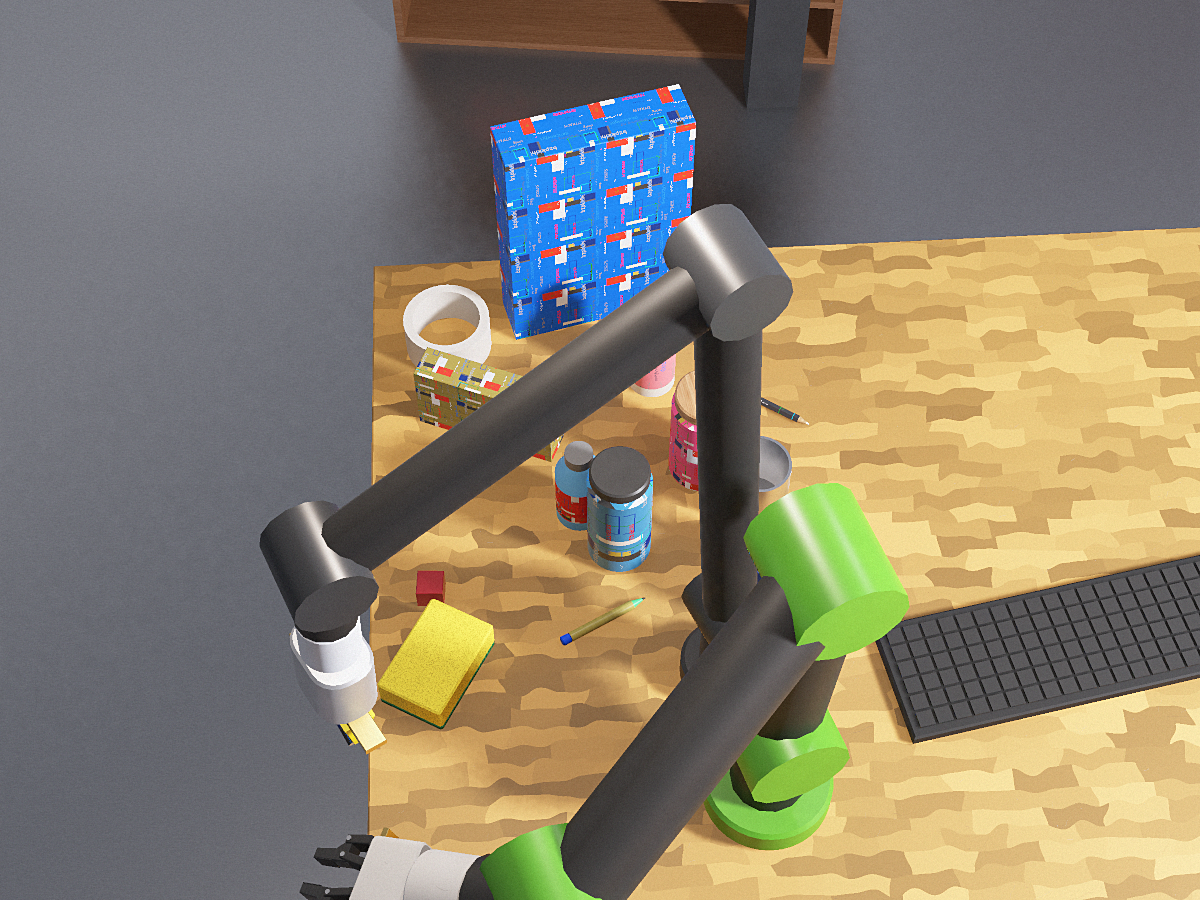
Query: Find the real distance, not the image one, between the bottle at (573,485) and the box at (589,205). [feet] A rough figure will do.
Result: 1
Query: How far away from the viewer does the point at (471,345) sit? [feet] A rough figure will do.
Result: 7
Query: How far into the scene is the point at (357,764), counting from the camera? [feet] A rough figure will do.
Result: 9
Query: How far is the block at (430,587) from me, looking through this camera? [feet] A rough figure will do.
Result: 6
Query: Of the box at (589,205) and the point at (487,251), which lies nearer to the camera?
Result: box at (589,205)
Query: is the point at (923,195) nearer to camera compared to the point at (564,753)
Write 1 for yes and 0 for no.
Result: 0
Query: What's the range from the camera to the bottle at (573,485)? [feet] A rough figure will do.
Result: 6
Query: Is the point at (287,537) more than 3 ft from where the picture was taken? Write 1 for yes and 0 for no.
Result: 1
